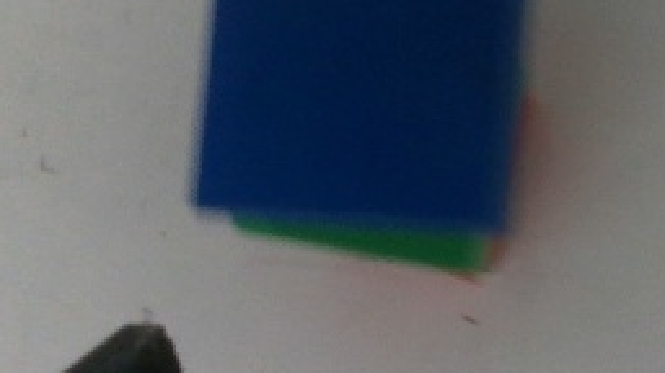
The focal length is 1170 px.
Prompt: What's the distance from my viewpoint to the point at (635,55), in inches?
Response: About 12.7 in

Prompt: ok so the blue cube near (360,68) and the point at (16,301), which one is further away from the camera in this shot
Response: The point at (16,301)

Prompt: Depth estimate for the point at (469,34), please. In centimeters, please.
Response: About 19.3 cm

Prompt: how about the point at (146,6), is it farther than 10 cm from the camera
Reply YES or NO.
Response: YES

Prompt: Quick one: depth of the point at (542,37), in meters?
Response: About 0.328 m

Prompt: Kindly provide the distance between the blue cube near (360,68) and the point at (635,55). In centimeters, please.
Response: About 15.3 cm

